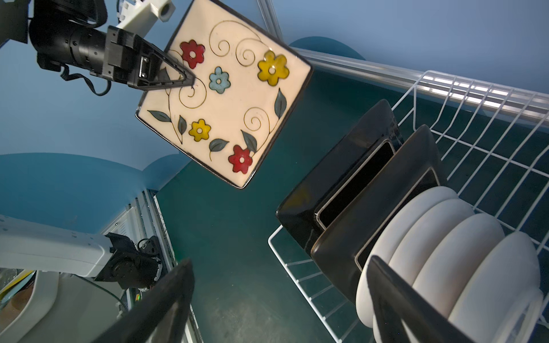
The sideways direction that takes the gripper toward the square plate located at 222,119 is left.
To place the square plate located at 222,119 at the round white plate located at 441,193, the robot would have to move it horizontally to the right in the image.
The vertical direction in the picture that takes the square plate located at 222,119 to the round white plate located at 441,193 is down.
